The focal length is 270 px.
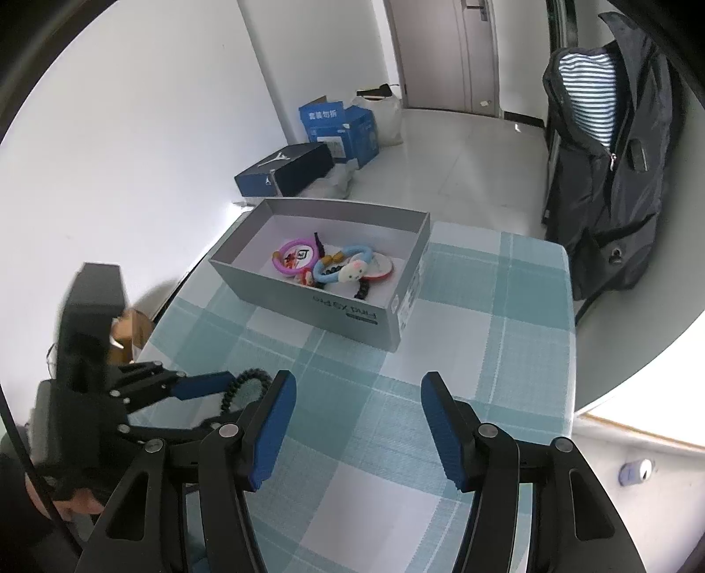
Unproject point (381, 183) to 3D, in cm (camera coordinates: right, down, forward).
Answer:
(9.8, -55.9, 115.1)

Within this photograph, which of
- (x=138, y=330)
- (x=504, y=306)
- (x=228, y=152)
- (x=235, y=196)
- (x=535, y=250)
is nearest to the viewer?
(x=504, y=306)

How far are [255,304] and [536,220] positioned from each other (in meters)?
1.032

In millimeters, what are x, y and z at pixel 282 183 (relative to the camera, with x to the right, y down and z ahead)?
(-282, -444, 890)

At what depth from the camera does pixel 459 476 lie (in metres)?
0.064

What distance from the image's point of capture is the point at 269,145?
3.457 feet

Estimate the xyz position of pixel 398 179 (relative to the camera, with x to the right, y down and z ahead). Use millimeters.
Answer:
(178, -579, 1146)

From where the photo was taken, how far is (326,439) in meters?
0.179

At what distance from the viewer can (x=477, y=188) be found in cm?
102.0

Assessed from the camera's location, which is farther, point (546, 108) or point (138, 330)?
point (546, 108)

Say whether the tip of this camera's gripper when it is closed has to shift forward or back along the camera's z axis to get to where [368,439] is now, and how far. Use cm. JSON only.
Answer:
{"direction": "forward", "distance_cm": 4.5}

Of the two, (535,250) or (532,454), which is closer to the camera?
(532,454)

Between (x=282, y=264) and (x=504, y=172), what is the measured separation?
4.220 ft

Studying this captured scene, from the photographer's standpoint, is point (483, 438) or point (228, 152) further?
point (228, 152)

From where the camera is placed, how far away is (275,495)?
15.8cm

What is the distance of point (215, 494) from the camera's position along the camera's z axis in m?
0.047

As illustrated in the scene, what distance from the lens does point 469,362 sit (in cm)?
19.0

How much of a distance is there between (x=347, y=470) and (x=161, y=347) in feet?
0.845

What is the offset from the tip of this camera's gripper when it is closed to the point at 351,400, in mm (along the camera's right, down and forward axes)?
(-7, 34, 64)

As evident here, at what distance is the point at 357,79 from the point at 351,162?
853 mm

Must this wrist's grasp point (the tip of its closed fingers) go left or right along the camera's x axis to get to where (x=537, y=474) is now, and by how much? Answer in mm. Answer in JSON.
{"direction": "right", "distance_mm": 54}

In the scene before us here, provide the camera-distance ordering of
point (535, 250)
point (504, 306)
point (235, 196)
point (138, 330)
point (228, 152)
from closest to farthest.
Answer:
point (504, 306), point (535, 250), point (138, 330), point (228, 152), point (235, 196)

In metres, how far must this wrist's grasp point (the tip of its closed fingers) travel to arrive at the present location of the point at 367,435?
0.072

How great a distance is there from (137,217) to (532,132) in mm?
2344

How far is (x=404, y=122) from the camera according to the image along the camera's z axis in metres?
1.655

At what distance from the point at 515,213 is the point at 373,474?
3.479ft

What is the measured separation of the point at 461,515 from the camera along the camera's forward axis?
128 mm
